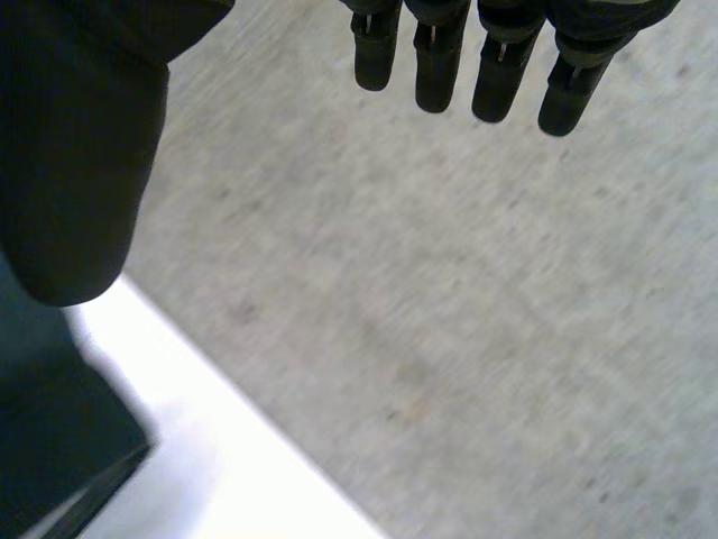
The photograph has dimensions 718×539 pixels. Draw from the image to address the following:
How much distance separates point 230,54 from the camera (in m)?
0.50

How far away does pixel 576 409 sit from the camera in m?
0.49

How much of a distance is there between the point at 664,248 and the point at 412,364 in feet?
0.99

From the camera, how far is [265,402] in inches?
20.05

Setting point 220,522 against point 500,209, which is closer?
point 220,522

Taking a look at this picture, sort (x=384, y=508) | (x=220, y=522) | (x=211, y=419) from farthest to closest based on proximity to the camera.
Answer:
1. (x=384, y=508)
2. (x=211, y=419)
3. (x=220, y=522)

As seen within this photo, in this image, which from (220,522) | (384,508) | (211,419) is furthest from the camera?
(384,508)

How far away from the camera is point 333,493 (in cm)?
49.4

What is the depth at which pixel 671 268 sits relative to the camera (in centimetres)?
47.8

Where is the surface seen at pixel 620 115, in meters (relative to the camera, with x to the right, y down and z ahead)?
(0.289, -0.164, 0.476)

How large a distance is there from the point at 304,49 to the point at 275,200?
0.17 meters

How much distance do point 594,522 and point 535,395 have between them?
0.519 feet

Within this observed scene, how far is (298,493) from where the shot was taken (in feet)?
1.44

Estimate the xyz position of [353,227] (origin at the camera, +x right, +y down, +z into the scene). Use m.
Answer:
(-0.001, -0.043, 0.497)

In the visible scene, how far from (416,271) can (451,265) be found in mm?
39

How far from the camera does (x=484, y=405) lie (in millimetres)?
495

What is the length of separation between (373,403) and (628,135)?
0.41 metres

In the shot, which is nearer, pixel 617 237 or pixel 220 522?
pixel 220 522

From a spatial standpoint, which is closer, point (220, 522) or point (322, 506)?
point (220, 522)

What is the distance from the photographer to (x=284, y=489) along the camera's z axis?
0.42 metres

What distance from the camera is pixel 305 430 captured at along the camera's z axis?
50.8 cm

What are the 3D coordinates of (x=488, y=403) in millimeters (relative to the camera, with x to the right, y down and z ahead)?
(150, 154, 495)

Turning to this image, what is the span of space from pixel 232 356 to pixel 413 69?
38.3 centimetres
